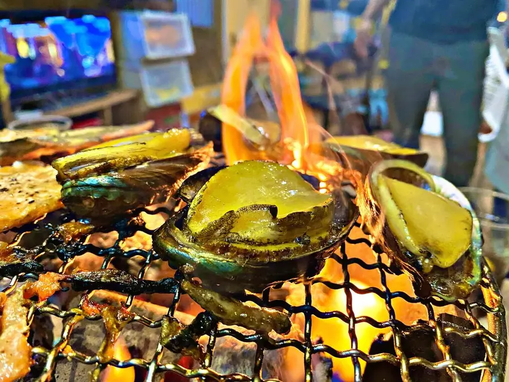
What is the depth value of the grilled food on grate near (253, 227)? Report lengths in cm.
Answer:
22.1 centimetres
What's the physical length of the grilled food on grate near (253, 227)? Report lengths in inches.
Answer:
3.3 inches
